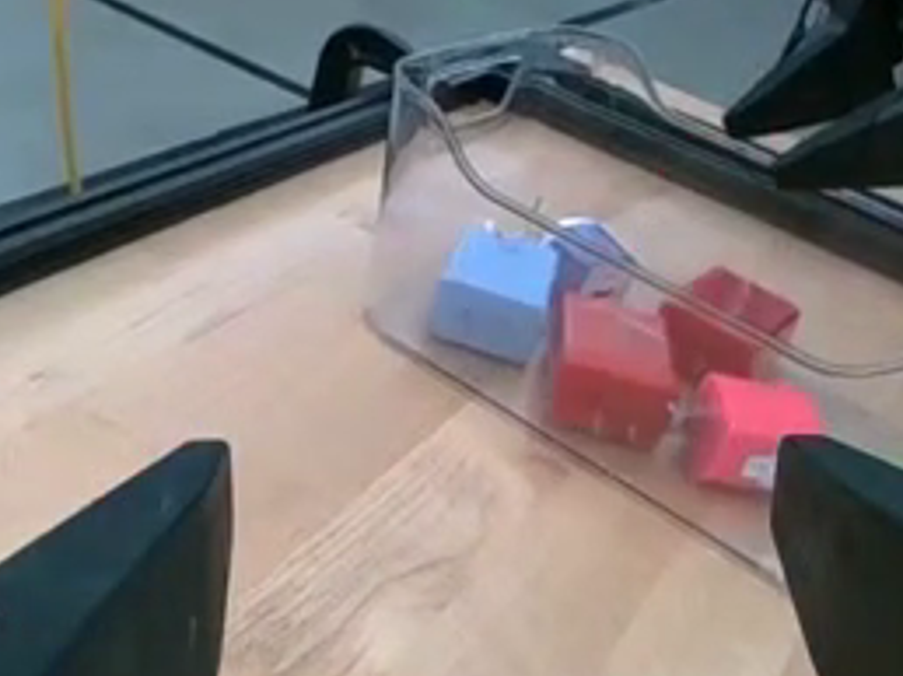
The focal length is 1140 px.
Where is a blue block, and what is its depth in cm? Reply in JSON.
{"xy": [498, 285], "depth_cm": 41.7}
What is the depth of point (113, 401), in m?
0.393
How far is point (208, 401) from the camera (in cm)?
40.4
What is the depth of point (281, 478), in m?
0.377
